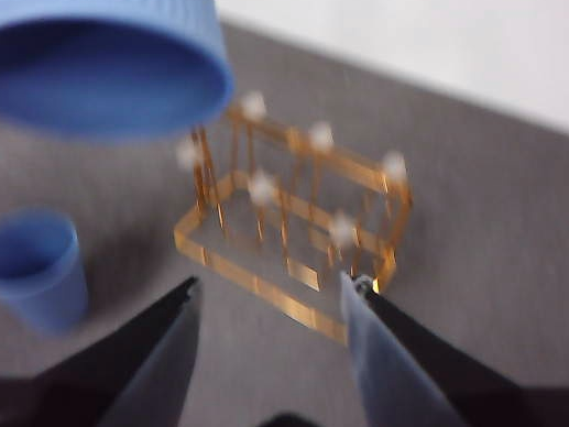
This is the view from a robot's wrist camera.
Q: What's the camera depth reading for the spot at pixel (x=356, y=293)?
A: About 122 millimetres.
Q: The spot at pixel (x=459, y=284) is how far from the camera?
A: About 546 millimetres.
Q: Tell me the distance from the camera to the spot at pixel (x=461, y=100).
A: About 764 millimetres.
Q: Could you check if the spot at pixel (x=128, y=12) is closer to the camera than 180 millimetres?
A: Yes.
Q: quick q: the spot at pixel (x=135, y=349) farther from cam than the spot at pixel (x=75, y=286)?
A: No.
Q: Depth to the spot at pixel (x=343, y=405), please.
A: About 458 millimetres.
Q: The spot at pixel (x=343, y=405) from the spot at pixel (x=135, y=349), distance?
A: About 405 millimetres.
